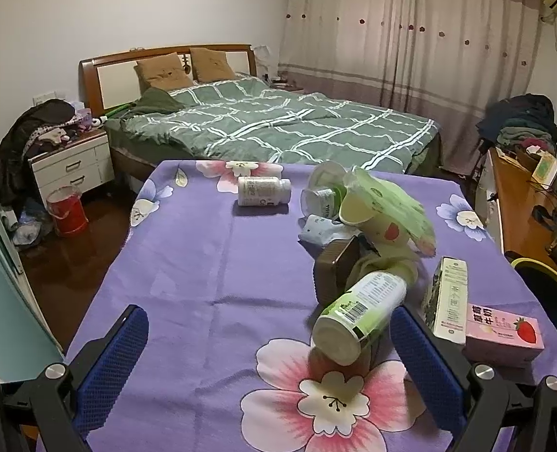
Seen from the camera, the bottle at 356,315 lies at a depth of 23.7 centimeters.
The depth of the surface at 146,236 is 39.9 centimeters.
Comparing how far the surface at 390,101 and the surface at 472,315 are from the camera, the nearer is the surface at 472,315.
From where the picture was taken, the surface at 333,243 is about 31.4 centimeters away.
Along the camera's viewing axis, the surface at 37,114 is 129.9 centimeters out.
From where the picture was taken, the surface at 513,172 is about 138.2 centimeters away.
Measured from the camera, the surface at 182,26 is 214.8 centimeters away.
